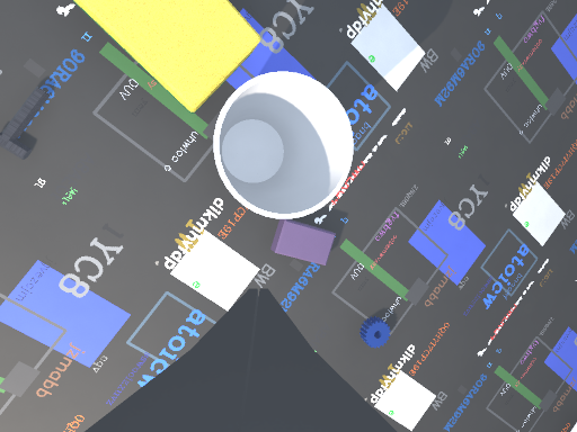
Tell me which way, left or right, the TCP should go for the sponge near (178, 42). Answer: Left, I think.
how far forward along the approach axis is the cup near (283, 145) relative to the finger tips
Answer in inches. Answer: Close to 7.9 inches.
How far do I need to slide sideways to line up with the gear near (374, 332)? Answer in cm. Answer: It's 8.8 centimetres to the right.
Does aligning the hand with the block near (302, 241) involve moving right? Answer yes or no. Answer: yes
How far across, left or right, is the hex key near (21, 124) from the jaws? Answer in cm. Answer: My estimate is 16.7 centimetres to the left.
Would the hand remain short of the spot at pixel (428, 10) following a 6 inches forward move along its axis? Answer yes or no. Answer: yes
